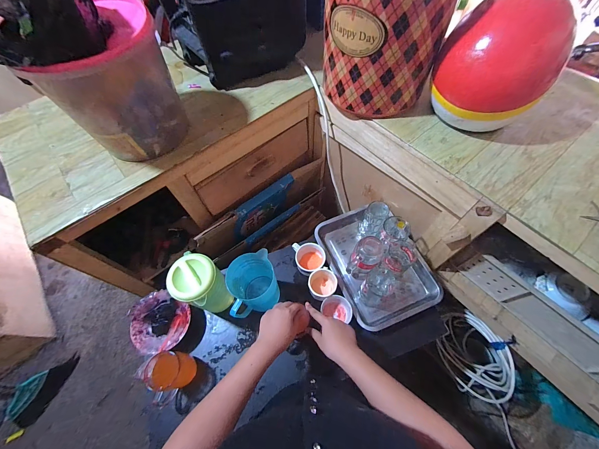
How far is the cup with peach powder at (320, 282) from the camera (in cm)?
71.2
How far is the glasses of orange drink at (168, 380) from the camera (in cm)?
62.0
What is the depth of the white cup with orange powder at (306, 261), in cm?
75.1
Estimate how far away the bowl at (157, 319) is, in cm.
68.5
